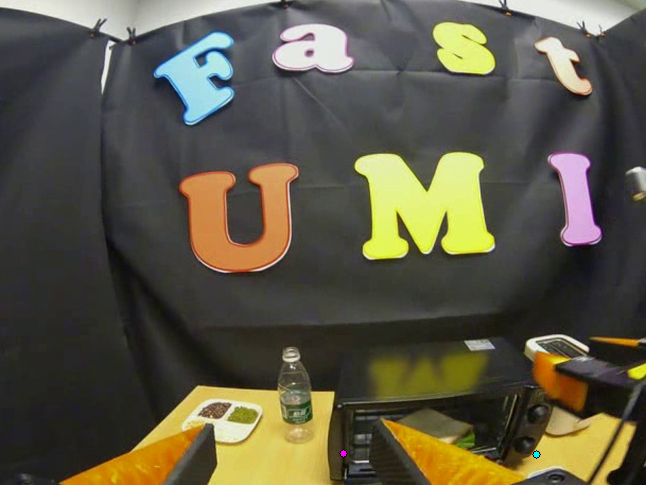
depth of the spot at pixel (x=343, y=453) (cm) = 38.5
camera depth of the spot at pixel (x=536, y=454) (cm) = 37.4
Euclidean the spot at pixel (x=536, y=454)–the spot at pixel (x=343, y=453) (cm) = 34.5
